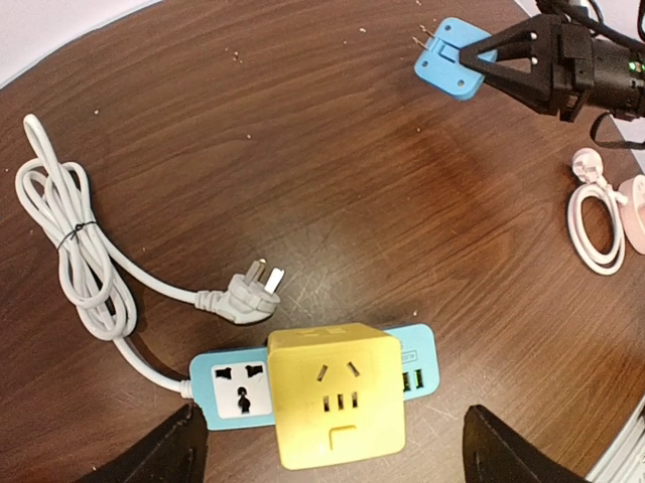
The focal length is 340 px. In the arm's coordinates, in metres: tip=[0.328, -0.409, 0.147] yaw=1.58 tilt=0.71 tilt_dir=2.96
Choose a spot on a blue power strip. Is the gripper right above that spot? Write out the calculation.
Blue power strip: at (220, 372)
Where the gripper would land: (318, 401)
Gap right in the image ≈ -0.053 m
Gap up in the image ≈ 0.005 m
Image right, in the arm's axes = (cos(yaw), sin(yaw)) = (cos(1.58), sin(1.58)) = (-0.009, 1.000)
Image up, in the arm's axes = (-sin(yaw), cos(yaw)) = (-1.000, -0.009)
Move = gap right * image right + gap up * image up = -0.053 * (-0.009, 1.000) + 0.005 * (-1.000, -0.009) = (-0.005, -0.053) m
New position = tip + move = (0.328, -0.409) + (-0.005, -0.053) = (0.323, -0.462) m
Length of the move = sqrt((-0.005)^2 + (-0.053)^2) = 0.053 m
Lined up (within 0.02 m)? 0.053 >= 0.02, so no
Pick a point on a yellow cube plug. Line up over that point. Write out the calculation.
Yellow cube plug: at (337, 379)
Where the gripper would land: (318, 401)
Gap right in the image ≈ 0.008 m
Gap up in the image ≈ 0.010 m
Image right, in the arm's axes = (cos(yaw), sin(yaw)) = (cos(1.58), sin(1.58)) = (-0.009, 1.000)
Image up, in the arm's axes = (-sin(yaw), cos(yaw)) = (-1.000, -0.009)
Move = gap right * image right + gap up * image up = 0.008 * (-0.009, 1.000) + 0.010 * (-1.000, -0.009) = (-0.010, 0.008) m
New position = tip + move = (0.328, -0.409) + (-0.010, 0.008) = (0.318, -0.401) m
Length of the move = sqrt((-0.010)^2 + 0.008^2) = 0.013 m
Lined up before the move (within 0.02 m)? 0.013 < 0.02, so yes
